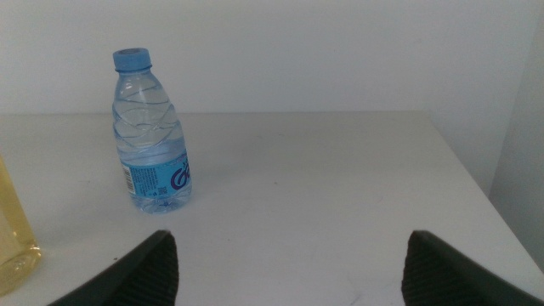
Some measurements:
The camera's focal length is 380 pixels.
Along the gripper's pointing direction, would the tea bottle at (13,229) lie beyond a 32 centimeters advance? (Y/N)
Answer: N
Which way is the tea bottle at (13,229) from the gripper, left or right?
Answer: left
